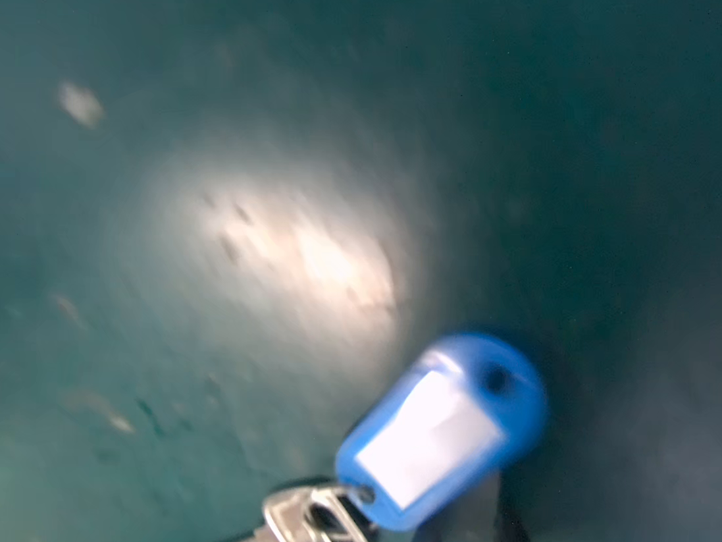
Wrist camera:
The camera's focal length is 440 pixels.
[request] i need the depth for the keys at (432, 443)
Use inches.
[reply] Estimated at 3.0 inches.
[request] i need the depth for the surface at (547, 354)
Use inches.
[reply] Estimated at 2.8 inches.
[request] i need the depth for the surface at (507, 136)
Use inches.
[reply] Estimated at 2.4 inches.
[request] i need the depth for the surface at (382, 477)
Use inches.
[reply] Estimated at 3.3 inches.
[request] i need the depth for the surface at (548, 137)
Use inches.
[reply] Estimated at 2.4 inches.
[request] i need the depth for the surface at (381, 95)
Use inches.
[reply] Estimated at 2.6 inches.
